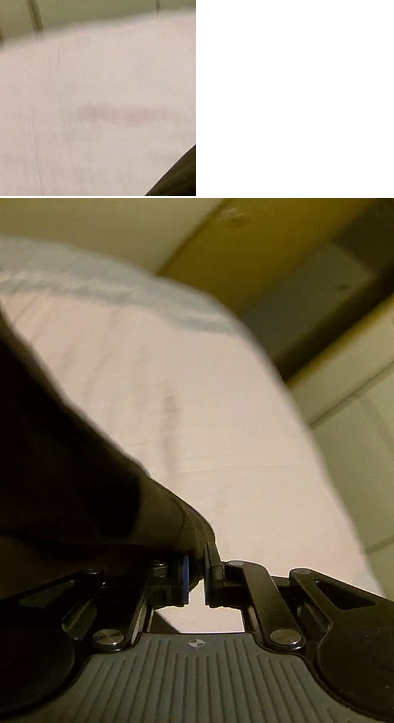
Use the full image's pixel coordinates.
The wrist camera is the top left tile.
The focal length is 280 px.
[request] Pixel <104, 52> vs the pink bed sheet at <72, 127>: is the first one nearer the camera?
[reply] No.
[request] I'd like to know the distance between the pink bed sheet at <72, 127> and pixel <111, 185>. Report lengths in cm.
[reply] Estimated: 18.5 centimetres.
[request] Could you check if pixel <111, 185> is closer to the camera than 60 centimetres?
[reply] Yes.
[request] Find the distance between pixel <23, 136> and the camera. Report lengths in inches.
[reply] Roughly 23.8 inches from the viewpoint.
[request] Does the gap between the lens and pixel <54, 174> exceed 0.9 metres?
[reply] No.
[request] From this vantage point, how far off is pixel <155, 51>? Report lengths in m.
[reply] The camera is 0.799 metres from pixel <155, 51>.
